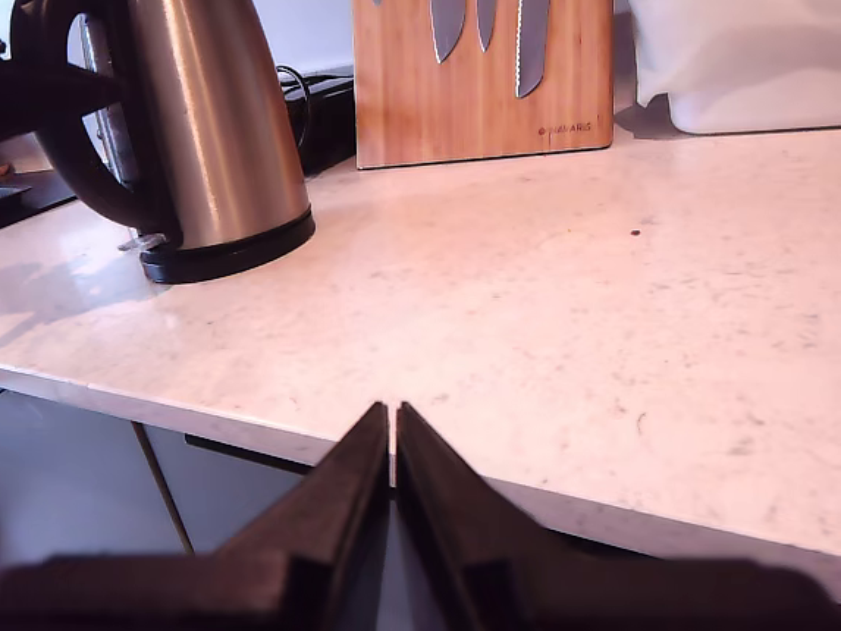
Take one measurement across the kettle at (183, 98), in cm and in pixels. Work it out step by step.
True size ≈ 18.3 cm
Edges: (40, 143), (275, 71)
Apparent size = √((275 − 40)² + (143 − 71)²) = 246 px
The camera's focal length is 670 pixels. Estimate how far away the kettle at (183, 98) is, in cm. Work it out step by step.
Distance = focal length × true size / apparent size = 670 × 18.3 / 246 = 49.8 cm
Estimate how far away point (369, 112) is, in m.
0.759
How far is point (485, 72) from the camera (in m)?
0.677
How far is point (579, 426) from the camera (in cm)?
26.0
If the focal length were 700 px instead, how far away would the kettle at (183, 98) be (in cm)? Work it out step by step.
Distance = focal length × true size / apparent size = 700 × 18.3 / 246 = 52.1 cm
